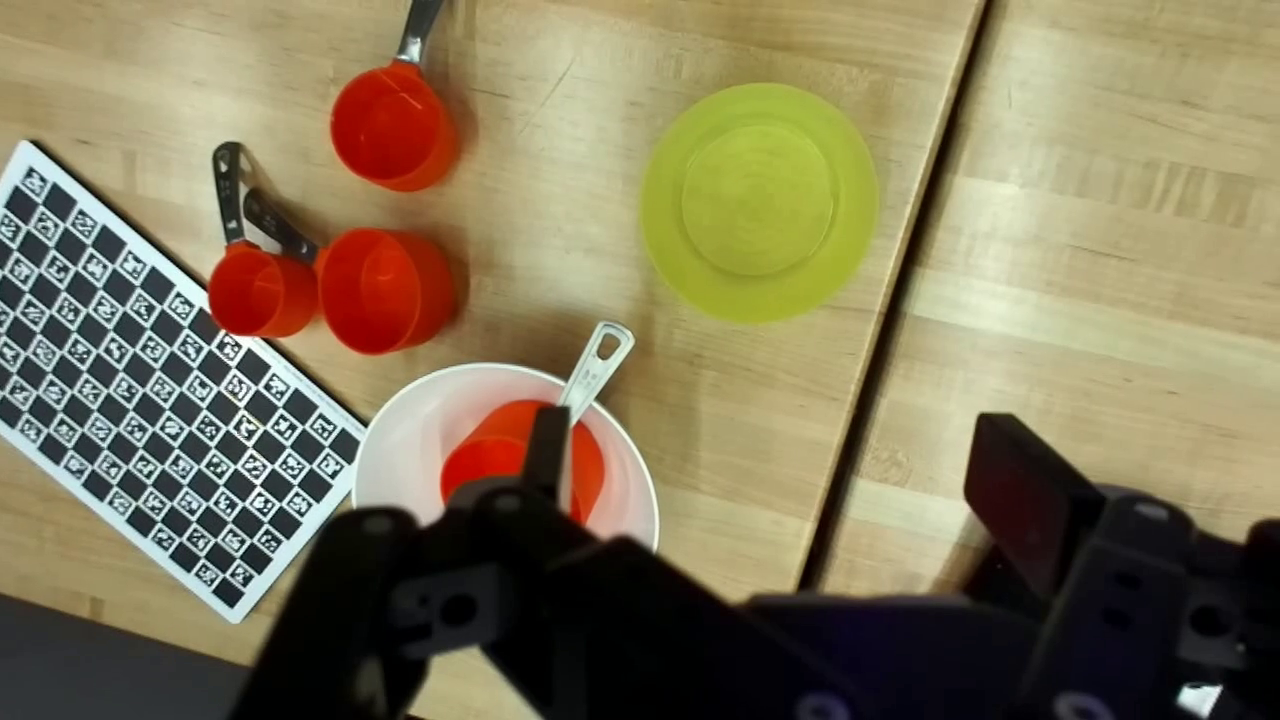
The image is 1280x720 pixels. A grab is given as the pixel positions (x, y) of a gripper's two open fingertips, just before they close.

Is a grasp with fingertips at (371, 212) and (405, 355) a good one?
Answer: Yes

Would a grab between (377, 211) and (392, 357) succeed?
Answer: Yes

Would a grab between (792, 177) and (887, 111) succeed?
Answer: Yes

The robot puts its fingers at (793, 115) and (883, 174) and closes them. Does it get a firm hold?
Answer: No

